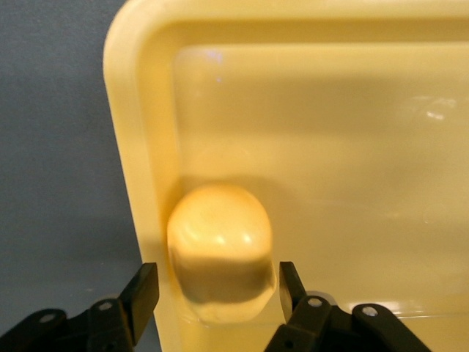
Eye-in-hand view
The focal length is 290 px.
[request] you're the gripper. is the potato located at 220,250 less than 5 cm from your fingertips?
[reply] yes
